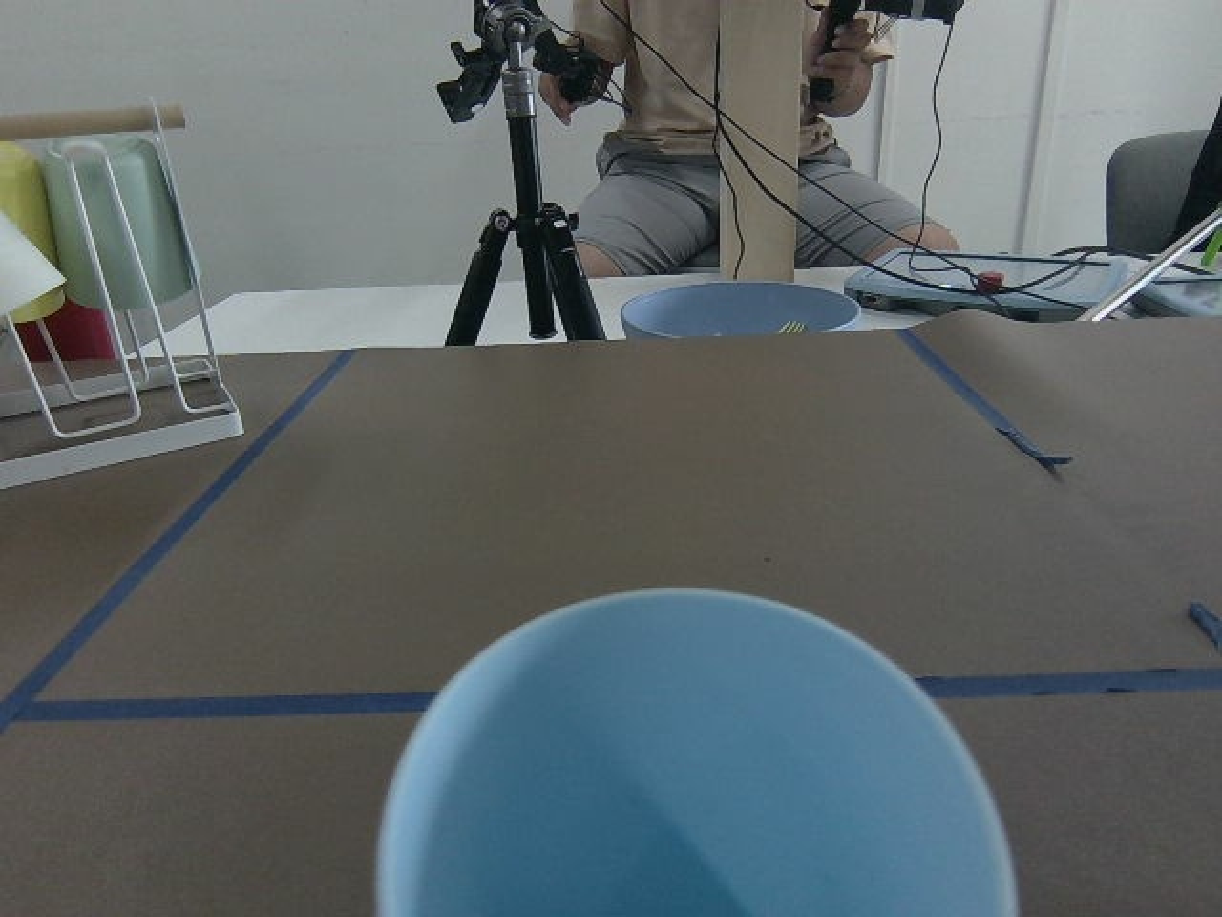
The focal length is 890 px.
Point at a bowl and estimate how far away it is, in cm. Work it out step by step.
Location: (732, 306)
Edge pixels: (621, 312), (857, 304)
Apparent span = √((857 - 621)² + (312 - 304)²) = 236 px
Physical span ≈ 19.8 cm
Distance = focal length · physical span / apparent span = 890 · 19.8 / 236 = 74.7 cm
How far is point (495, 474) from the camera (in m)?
0.446
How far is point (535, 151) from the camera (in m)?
0.668
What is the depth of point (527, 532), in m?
0.391
